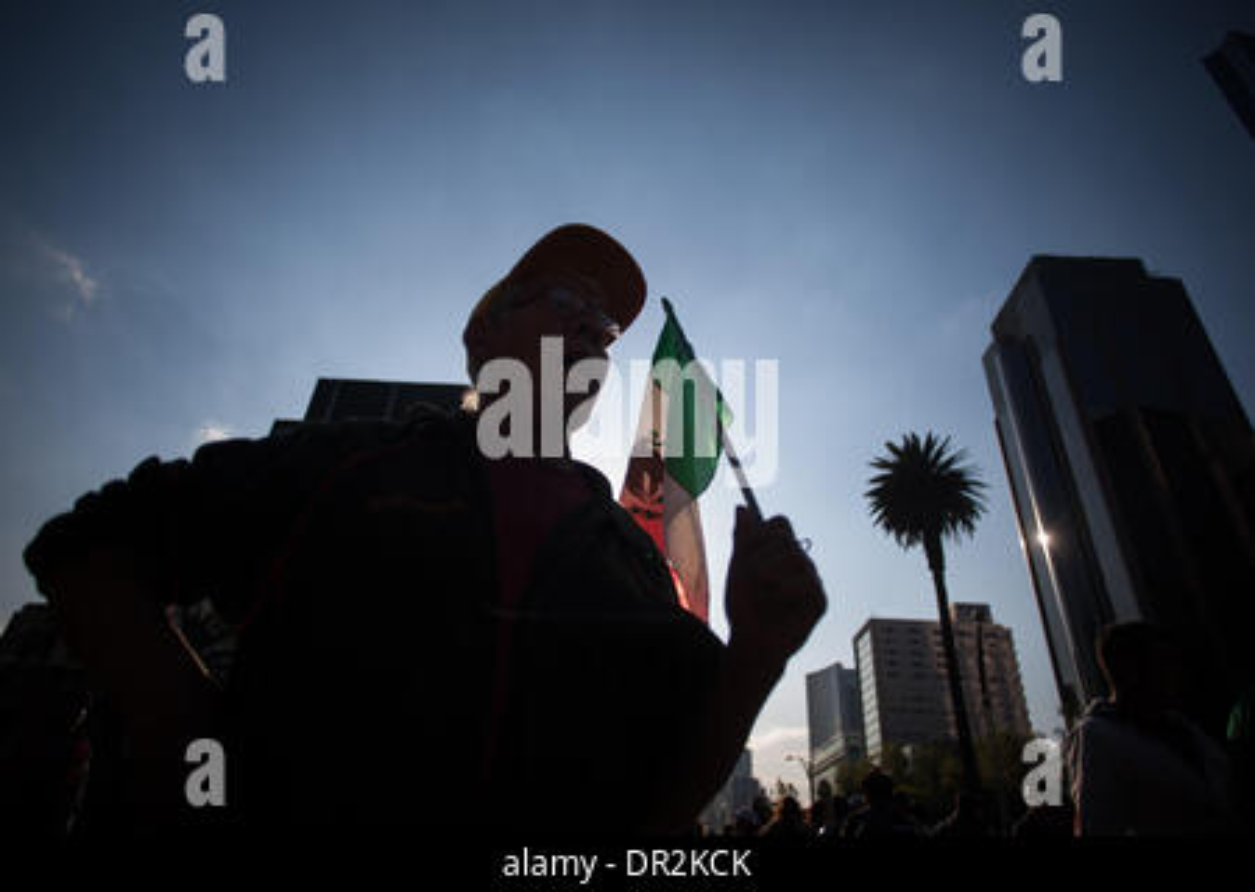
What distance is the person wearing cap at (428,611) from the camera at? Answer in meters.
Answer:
0.728 m
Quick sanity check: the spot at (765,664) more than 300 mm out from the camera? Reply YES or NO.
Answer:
YES
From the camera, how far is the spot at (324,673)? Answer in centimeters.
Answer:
68.9 cm
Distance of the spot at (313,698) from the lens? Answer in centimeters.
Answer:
67.7 cm
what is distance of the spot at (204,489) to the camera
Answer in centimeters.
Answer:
75.0 cm
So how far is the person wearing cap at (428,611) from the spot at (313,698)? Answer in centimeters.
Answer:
13.6 cm
